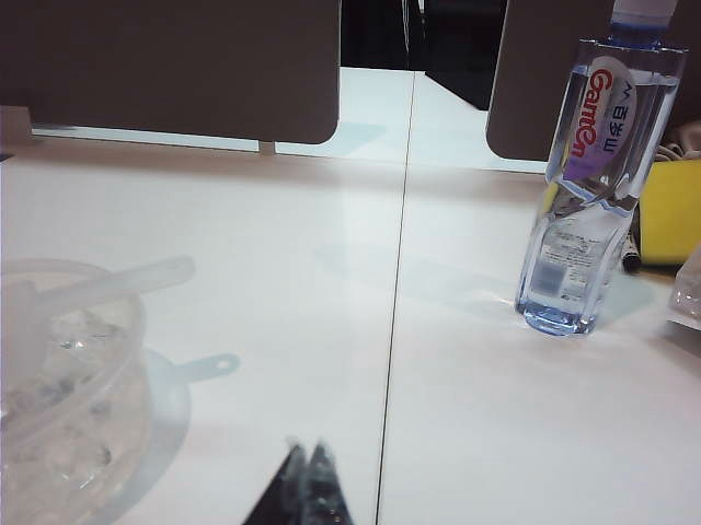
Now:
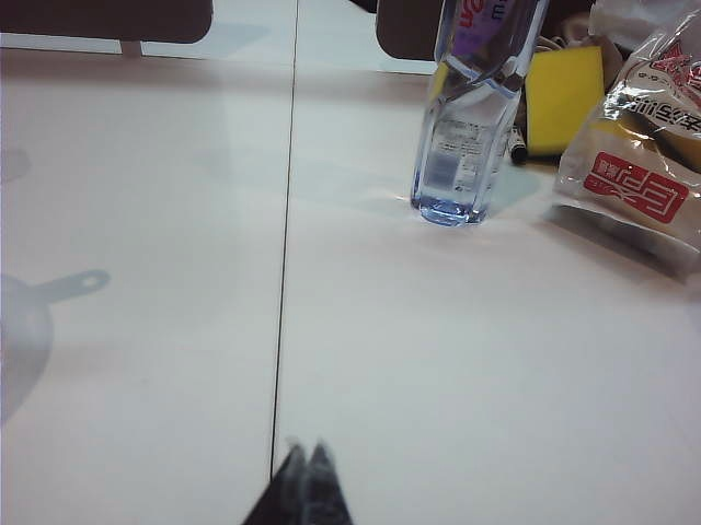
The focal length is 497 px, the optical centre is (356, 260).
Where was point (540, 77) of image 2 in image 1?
[656, 186]
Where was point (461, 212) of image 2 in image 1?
[569, 322]
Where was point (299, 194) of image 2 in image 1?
[407, 291]
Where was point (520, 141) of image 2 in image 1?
[633, 249]
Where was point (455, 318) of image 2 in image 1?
[559, 438]
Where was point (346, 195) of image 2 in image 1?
[451, 295]
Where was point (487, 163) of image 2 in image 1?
[598, 275]
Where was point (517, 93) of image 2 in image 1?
[631, 211]
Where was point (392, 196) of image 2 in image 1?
[497, 299]
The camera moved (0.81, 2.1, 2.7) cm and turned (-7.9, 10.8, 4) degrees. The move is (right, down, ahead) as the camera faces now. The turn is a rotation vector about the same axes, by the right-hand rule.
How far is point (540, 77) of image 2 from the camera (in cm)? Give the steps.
In image 1: (656, 186)
Lens distortion: small
With the camera's turn undone = (656, 186) rotated by (7.9, -10.8, -4) degrees = (539, 107)
Parallax in y = 107 - 77 = 30 px
Pixels from centre = 107 - 260 = -153 px
Depth = (focal length * move down - pixels from centre * move ahead) / parallax = (497 * 2.1 - (-153) * 2.7) / 30 = (1043.7 - (-413.1)) / 30 = 1456.8 / 30 = 48.6 cm
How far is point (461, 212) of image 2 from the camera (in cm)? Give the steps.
In image 1: (569, 322)
Lens distortion: small
With the camera's turn undone = (569, 322) rotated by (7.9, -10.8, -4) degrees = (466, 241)
Parallax in y = 241 - 212 = 29 px
Pixels from centre = 241 - 260 = -19 px
Depth = (focal length * move down - pixels from centre * move ahead) / parallax = (497 * 2.1 - (-19) * 2.7) / 29 = (1043.7 - (-51.3)) / 29 = 1095 / 29 = 37.8 cm
